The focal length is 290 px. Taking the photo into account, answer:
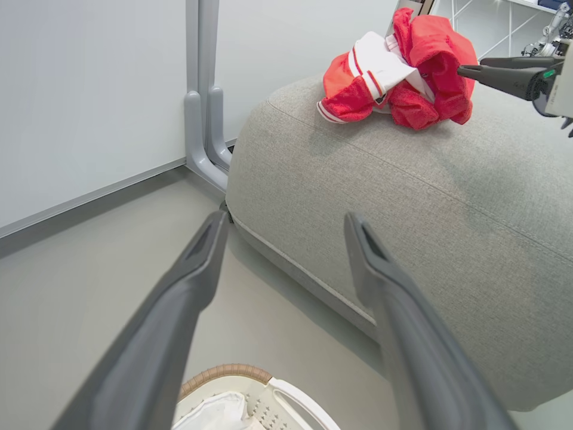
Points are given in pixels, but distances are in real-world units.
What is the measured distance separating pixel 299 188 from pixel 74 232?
0.495 metres

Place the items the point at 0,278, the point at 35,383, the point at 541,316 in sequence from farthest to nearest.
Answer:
1. the point at 0,278
2. the point at 35,383
3. the point at 541,316

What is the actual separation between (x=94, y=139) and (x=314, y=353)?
22.32 inches

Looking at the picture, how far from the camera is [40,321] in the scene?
0.434 m

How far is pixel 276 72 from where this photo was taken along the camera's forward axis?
0.838 meters

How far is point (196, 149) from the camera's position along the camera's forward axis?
71.7cm

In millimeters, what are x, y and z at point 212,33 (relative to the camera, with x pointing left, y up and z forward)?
(155, 385, 611)

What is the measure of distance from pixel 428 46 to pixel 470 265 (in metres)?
0.261

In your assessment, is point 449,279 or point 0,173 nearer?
point 449,279

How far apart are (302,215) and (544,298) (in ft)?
0.972

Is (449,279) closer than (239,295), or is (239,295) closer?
(449,279)

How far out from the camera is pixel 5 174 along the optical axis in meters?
0.436

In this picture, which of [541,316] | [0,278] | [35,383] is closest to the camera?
[541,316]

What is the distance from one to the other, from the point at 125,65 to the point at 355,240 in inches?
22.95

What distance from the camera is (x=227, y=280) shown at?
0.575 m

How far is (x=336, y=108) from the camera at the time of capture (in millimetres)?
347

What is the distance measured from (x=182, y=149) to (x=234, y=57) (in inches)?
9.89

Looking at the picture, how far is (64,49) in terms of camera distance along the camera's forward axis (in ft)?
1.389

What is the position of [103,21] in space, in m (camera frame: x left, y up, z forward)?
(0.291, 0.310, 0.446)

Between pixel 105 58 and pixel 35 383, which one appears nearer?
pixel 35 383

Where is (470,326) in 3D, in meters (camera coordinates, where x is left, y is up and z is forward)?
(-0.222, -0.134, 0.340)

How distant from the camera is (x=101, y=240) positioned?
579 mm

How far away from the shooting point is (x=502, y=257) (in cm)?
31.0
